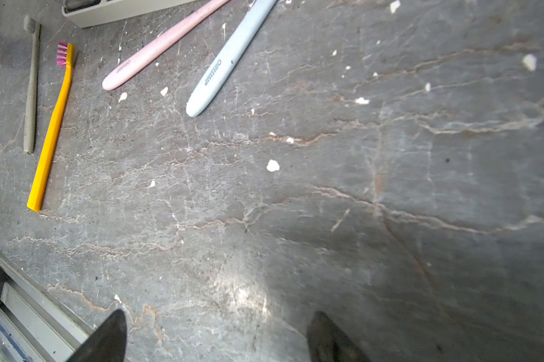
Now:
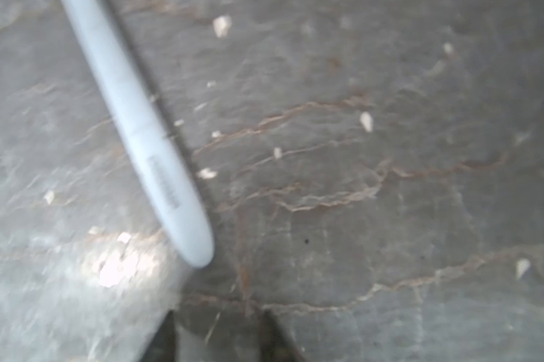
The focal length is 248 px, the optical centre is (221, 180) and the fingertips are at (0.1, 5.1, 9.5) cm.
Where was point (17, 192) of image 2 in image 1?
[237, 107]
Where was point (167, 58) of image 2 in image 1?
[350, 29]
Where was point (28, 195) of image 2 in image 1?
[242, 108]
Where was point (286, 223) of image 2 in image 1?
[427, 142]
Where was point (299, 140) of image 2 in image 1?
[451, 78]
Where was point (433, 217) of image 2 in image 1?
out of view
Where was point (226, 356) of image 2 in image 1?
[347, 249]
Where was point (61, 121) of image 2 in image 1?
[274, 68]
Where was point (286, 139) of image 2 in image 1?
[438, 77]
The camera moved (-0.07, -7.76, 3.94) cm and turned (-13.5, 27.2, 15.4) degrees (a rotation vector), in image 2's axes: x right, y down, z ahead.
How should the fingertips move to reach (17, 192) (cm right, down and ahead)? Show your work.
Match in image 1: (237, 107)
Lens distortion: small
Without the rotation = (237, 107) rotated by (13.5, -27.2, -15.4) degrees = (73, 40)
Shift in y = 40 - 192 = -152 px
Pixels from centre = 40 - 180 = -140 px
Depth = (focal length · move down - pixels from centre · move ahead) / shift = (248 · (-7.76) - (-140) · 3.94) / (-152) = (-1924.48 - (-551.6)) / (-152) = -1372.88 / (-152) = 9.0 cm
Right of the camera = (x - centre x) · depth / focal length = (17 - 221) · 9.0 / 248 = -7.4 cm
Down from the camera = (y - centre y) · depth / focal length = (192 - 180) · 9.0 / 248 = 0.4 cm
From the fingertips = (right, down, depth) - fingertips = (-7.4, 0.4, 9.0) - (0.1, 5.1, 9.5) = (-7.5, -4.7, -0.5) cm
Is that point where the fingertips would close? no
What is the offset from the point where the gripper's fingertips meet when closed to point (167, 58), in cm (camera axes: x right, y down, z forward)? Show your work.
Match in image 1: (350, 29)
Lens distortion: small, but non-square pixels can throw off triangulation
Estimated depth ≈ 8.6 cm
Right of the camera ≈ -1.9 cm
Down from the camera ≈ -4.0 cm
From the fingertips = (right, down, depth) - fingertips = (-1.9, -4.0, 8.6) - (0.1, 5.1, 9.5) = (-2.0, -9.1, -0.9) cm
Is that point where the fingertips would close? no
